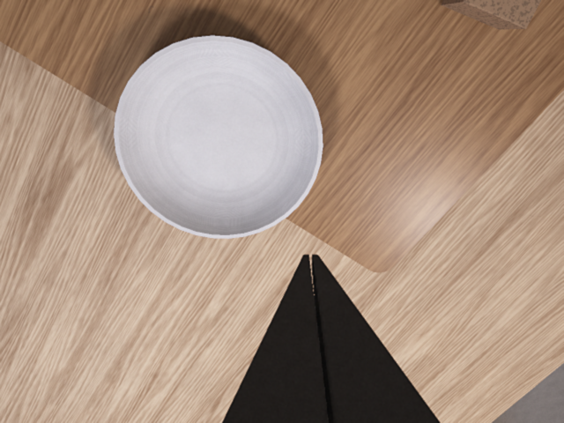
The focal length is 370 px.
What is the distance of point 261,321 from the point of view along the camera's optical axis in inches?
14.75

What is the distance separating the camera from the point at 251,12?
255 mm

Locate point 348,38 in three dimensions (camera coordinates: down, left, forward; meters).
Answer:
(-0.124, -0.048, 0.267)

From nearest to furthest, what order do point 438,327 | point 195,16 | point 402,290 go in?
point 195,16, point 402,290, point 438,327

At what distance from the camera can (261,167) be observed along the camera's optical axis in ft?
0.98

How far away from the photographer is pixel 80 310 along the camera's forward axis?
1.155 ft

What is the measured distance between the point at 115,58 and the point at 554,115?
1.127 ft

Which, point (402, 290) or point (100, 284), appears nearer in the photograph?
point (100, 284)

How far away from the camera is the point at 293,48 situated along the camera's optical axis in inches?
10.52

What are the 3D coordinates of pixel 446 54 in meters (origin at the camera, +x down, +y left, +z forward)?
(-0.116, -0.122, 0.277)

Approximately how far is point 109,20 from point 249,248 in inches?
7.99

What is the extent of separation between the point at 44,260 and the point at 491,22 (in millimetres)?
399

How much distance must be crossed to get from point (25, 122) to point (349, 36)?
0.802 feet

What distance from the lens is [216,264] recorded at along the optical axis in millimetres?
342

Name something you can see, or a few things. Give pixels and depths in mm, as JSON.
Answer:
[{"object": "bowl", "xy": [218, 137], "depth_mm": 286}]

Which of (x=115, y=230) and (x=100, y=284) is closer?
(x=115, y=230)

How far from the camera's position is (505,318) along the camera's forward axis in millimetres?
399

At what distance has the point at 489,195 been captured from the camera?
13.13 inches
